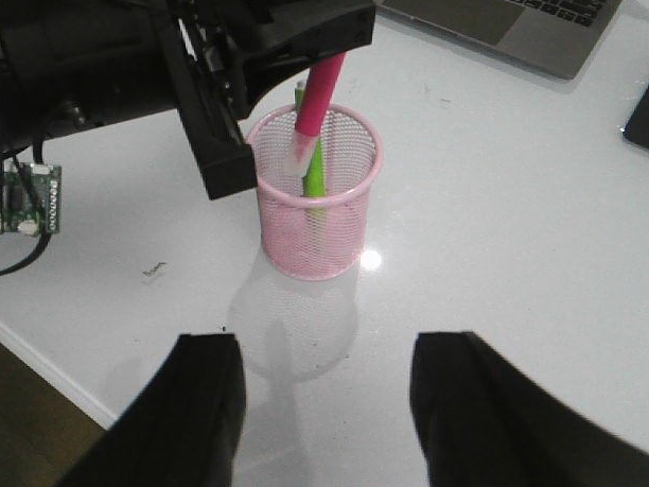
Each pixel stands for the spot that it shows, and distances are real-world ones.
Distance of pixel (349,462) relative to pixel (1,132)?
I get 25.6 cm.
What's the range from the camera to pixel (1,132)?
20.5 cm.
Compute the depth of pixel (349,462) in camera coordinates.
32.3 cm, roughly.
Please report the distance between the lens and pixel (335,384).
Depth: 35.0 cm.
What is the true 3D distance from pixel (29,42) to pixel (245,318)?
Best guess: 23.0 cm.
